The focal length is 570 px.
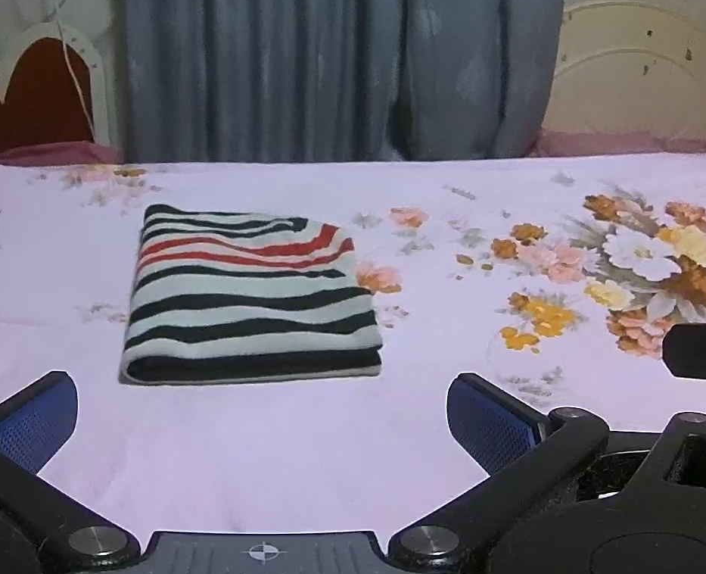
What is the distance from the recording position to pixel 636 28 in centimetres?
212.9

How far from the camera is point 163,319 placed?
520mm

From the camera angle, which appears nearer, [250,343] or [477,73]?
[250,343]

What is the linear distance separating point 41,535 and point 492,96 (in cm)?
198.2

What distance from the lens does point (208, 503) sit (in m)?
0.370

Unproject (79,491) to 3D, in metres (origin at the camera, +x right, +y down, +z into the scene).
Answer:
(-0.192, 0.152, 0.358)

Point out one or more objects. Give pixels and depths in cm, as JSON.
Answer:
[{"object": "striped garment", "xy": [250, 297], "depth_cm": 57.5}]

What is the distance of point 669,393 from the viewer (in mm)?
503

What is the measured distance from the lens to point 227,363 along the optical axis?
0.488 meters

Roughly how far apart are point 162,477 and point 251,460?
68 mm

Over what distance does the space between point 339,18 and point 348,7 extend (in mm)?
51

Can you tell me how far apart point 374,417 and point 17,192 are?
69.8cm

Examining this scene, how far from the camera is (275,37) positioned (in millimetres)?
1780

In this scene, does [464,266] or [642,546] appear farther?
[464,266]

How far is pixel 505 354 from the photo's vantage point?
54.2cm

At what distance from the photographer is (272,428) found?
43.9 cm

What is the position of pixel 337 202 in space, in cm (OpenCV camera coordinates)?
(-2.1, -12.4, 83.2)
